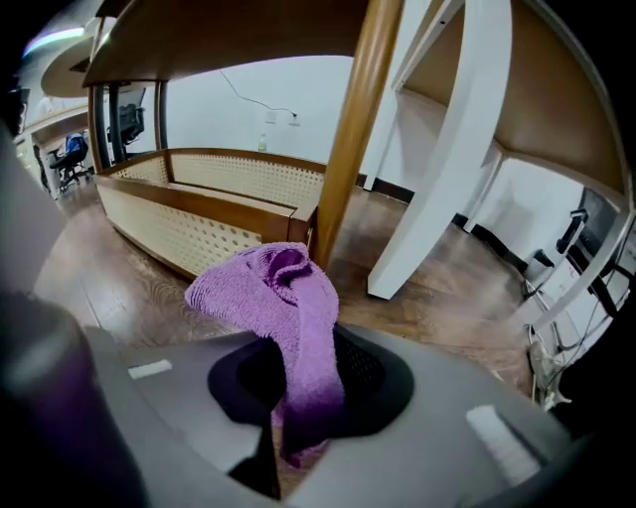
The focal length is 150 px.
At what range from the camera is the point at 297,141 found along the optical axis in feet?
2.848

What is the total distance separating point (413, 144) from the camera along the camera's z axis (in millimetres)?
665

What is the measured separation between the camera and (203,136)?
943 mm

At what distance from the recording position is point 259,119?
0.811 meters

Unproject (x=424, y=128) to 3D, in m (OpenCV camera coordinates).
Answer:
(0.597, -0.692, 0.591)

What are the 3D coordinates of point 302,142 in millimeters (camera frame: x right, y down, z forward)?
(-105, -728, 867)

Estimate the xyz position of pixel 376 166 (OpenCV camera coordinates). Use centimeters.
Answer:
(35.3, -52.4, 81.3)

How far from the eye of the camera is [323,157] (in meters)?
0.902

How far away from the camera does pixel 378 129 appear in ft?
2.235

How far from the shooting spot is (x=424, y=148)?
65.0 cm

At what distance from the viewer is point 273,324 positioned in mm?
82

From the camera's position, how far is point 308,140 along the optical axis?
0.850m
